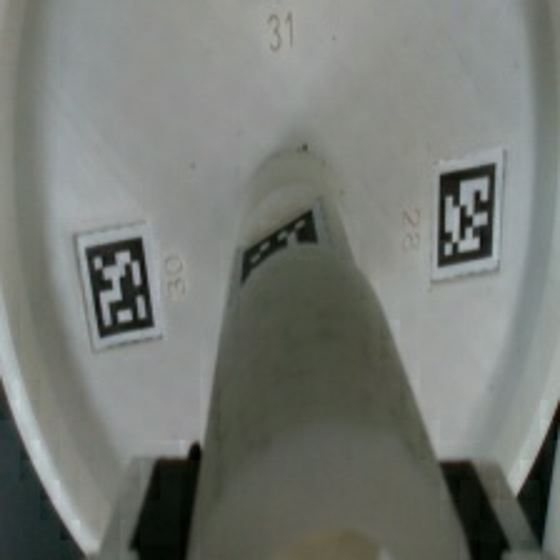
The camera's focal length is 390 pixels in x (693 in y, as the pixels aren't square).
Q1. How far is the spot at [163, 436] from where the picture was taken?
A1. About 16.1 cm.

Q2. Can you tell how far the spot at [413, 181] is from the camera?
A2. I'd say 14.5 cm.

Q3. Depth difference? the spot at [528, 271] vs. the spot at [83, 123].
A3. By about 2.3 cm.

